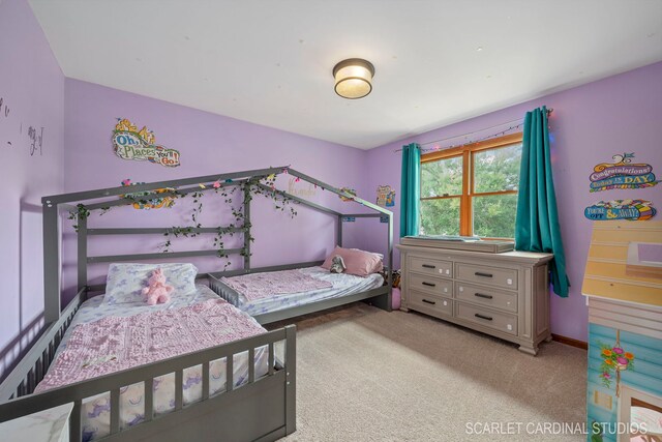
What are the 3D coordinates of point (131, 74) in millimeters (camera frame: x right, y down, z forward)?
(-1661, -1225, 2227)

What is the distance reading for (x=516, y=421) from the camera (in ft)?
5.13

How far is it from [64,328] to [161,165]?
159 centimetres

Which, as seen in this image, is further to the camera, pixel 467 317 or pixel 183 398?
pixel 467 317

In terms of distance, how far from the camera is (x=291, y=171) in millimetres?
2635

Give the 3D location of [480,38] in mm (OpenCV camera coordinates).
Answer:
(999, -1217, 1784)

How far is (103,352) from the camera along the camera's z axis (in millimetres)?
1395

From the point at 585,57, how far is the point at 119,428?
3552 millimetres

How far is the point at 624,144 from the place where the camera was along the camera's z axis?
222 centimetres

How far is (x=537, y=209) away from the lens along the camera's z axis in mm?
2604

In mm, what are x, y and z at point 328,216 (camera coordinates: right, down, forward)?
(-40, -63, 4078)

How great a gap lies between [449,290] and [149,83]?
3.56m

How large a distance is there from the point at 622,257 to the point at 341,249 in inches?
107

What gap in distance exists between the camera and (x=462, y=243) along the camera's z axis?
2.81m

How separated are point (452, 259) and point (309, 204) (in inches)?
76.6

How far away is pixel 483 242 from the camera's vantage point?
2.71 m

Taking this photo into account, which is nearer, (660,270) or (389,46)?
(660,270)

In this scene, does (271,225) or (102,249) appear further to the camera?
(271,225)

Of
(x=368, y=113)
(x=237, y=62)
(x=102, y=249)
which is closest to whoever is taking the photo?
(x=237, y=62)

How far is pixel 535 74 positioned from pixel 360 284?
255 cm

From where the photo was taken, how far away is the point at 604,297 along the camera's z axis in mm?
1268

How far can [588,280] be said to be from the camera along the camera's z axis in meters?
1.36

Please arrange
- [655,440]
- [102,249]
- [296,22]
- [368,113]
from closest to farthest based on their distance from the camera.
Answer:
[655,440]
[296,22]
[102,249]
[368,113]
